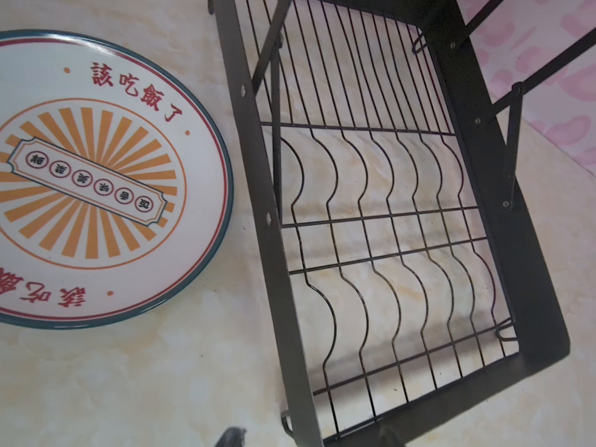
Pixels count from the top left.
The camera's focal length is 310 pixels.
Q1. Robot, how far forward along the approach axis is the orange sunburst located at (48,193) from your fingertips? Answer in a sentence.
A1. Looking down the gripper's axis, the fingertips are behind the orange sunburst located at (48,193) by 14.9 centimeters.

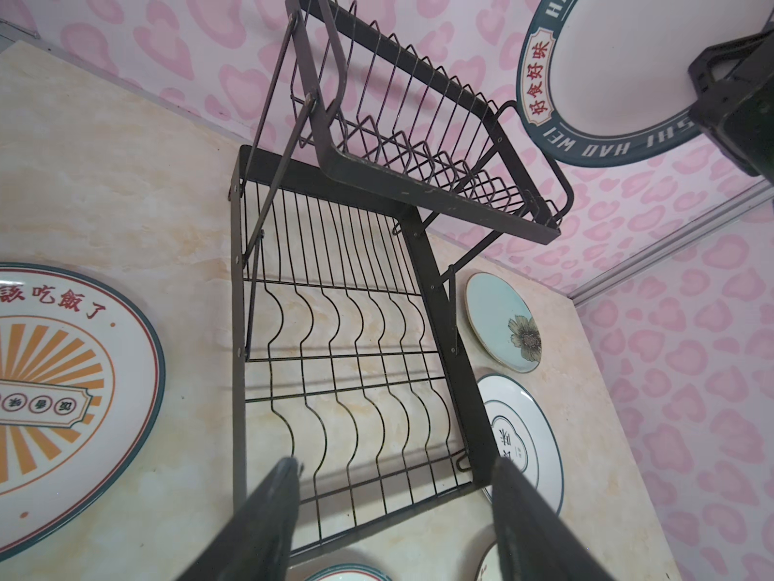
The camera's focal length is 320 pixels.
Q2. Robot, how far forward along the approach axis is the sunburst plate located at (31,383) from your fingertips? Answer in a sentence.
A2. Looking down the gripper's axis, the fingertips are behind the sunburst plate located at (31,383) by 13.0 centimeters.

